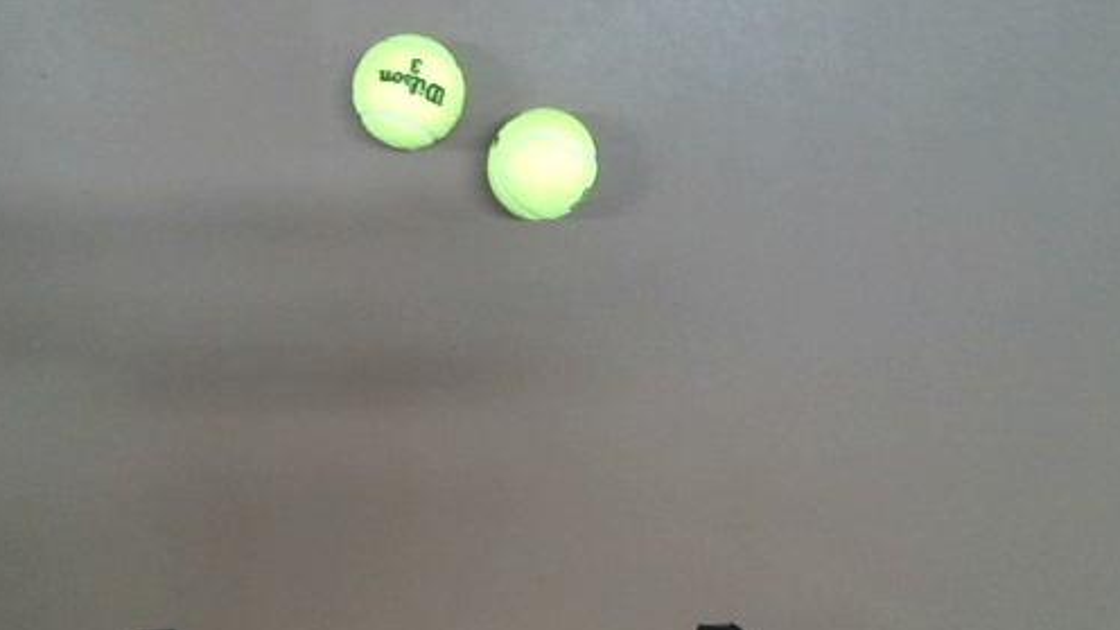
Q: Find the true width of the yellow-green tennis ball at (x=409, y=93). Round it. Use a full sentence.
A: The true width of the yellow-green tennis ball at (x=409, y=93) is 7 centimeters.
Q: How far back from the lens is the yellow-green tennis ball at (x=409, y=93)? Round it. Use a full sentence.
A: Along the camera's viewing axis, the yellow-green tennis ball at (x=409, y=93) is 51 centimeters out.
